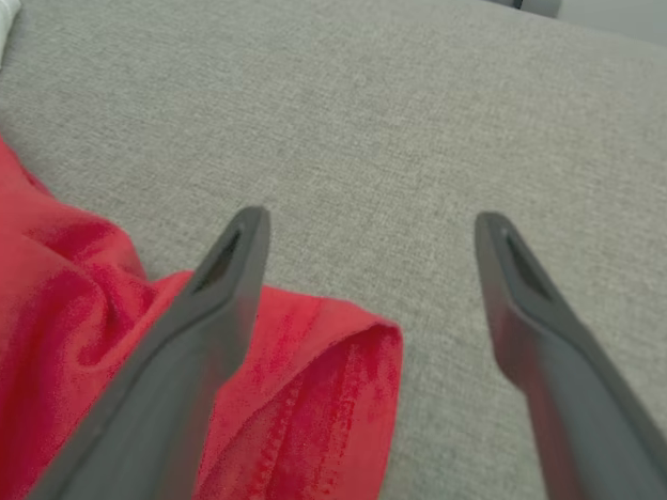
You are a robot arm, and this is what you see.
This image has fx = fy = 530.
What is the distance between the camera and the point at (x=562, y=277)? 16.6 cm
camera distance: the point at (x=195, y=133) less than the point at (x=87, y=9)? Yep
For this image, determine the depth of the point at (x=322, y=20). 26.1 cm
